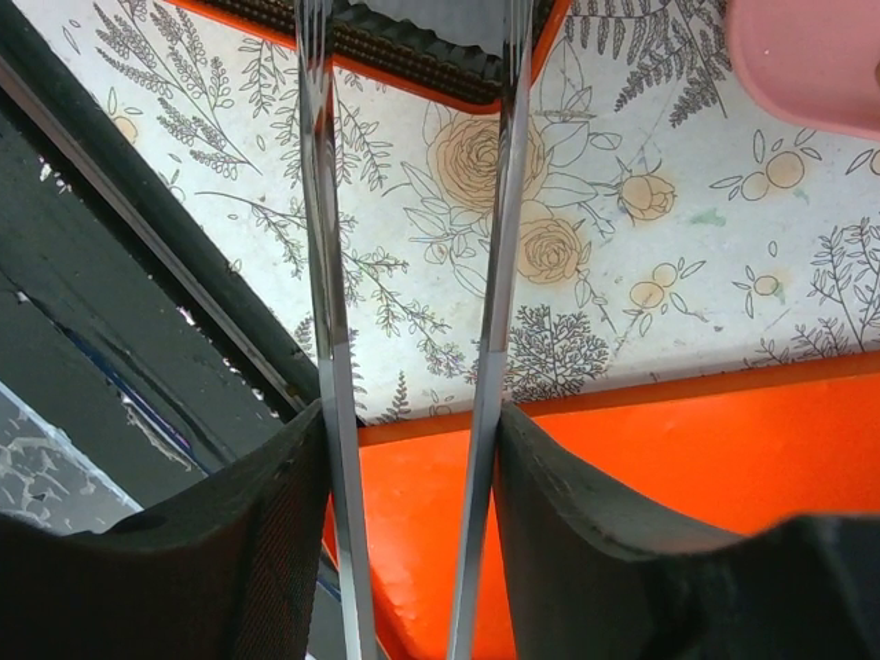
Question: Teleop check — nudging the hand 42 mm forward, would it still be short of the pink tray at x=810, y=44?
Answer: yes

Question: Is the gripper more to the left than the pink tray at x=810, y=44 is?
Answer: yes

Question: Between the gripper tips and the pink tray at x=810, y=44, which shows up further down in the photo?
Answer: the gripper tips

